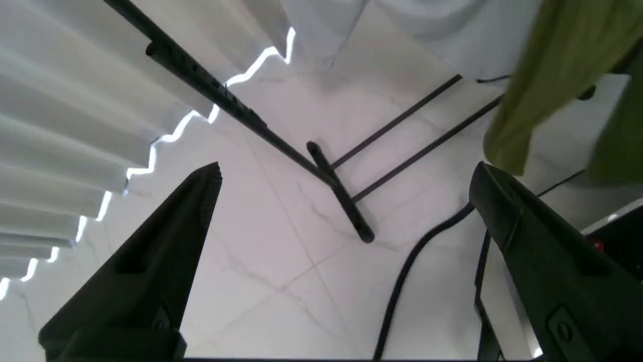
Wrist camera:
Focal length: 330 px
### How far into the scene is pixel column 221, row 247, counting from the camera? [centimeters]
122.7 centimetres.

### From pixel column 350, row 139, how far is pixel column 519, row 339? [centimeters]
75.2 centimetres.

### Report the point-to-point distance between pixel column 221, row 247 and pixel column 90, row 60. [centimeters]
78.7 centimetres.

### Pixel column 262, row 249 or pixel column 519, row 339, which one's closer?
Pixel column 519, row 339.

### Work out how far pixel column 346, row 243 is from the camera's viewpoint. [centimeters]
104.7 centimetres.

